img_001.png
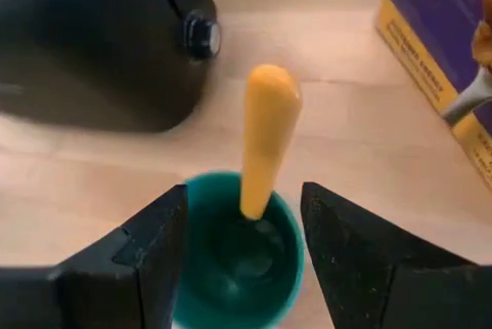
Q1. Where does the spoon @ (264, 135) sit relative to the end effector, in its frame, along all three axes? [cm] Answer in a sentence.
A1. Along the gripper's own axes, the spoon @ (264, 135) is offset from the fingertips by 0.7 cm to the right, 1.7 cm up and 1.5 cm forward.

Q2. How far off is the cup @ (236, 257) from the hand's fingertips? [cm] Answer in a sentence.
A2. Measured at the fingertips, my distance to the cup @ (236, 257) is 12.5 cm.

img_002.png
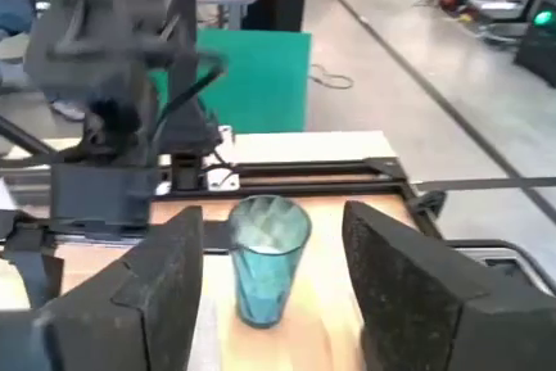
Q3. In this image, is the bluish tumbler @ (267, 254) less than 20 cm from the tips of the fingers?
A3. no

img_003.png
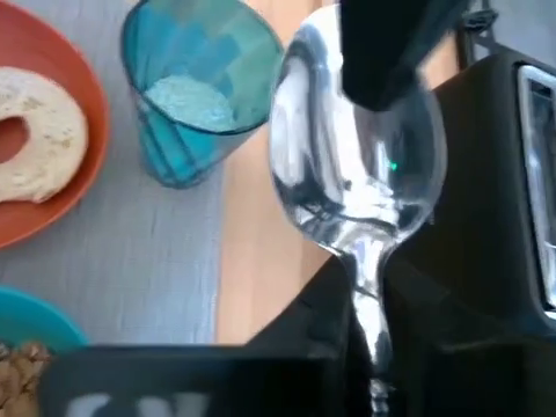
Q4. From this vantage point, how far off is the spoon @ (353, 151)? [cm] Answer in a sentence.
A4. The distance from the camera to the spoon @ (353, 151) is 9.9 cm.

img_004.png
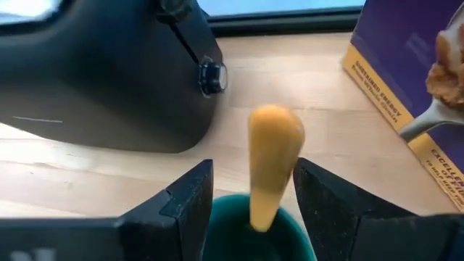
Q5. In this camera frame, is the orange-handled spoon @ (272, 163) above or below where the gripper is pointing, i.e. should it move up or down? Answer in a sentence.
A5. For pointing at the orange-handled spoon @ (272, 163), the required shift in the wrist image is up.

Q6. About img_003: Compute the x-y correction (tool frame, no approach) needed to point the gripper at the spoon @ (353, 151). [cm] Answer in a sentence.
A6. Centering the claw on the spoon @ (353, 151) means moving it 0.1 cm to the left and 3.5 cm up.

